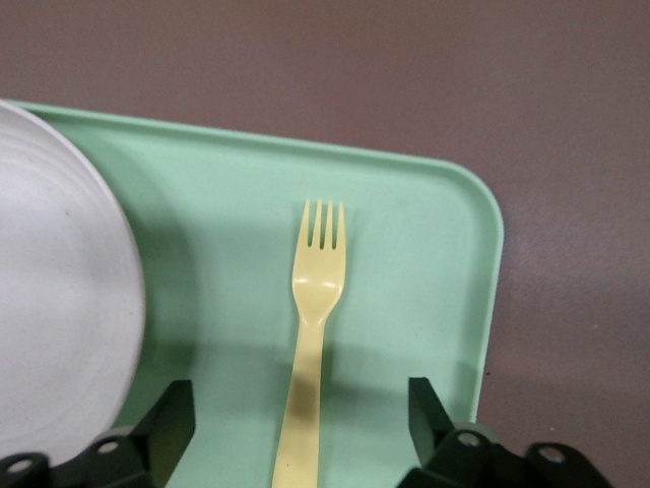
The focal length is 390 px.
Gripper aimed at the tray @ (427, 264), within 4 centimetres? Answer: no
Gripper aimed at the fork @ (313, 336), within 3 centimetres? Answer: yes
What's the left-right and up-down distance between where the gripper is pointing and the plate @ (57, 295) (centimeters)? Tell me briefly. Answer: 11.9 centimetres to the left and 3.3 centimetres up, roughly.
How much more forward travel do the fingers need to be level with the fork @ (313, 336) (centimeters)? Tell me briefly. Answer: 2.6 centimetres more.
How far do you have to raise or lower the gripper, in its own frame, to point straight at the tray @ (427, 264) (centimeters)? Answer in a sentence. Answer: For the arm to point straight at the tray @ (427, 264), its up/down shift in the gripper's own frame is 4.7 centimetres up.
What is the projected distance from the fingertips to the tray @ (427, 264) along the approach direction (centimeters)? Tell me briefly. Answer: 3.3 centimetres from the fingertips.
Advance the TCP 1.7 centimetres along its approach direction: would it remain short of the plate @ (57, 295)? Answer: yes
